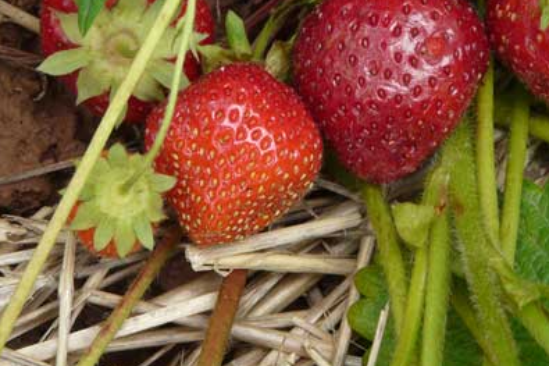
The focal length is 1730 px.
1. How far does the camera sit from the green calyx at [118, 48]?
The green calyx at [118, 48] has a depth from the camera of 30.7 cm.
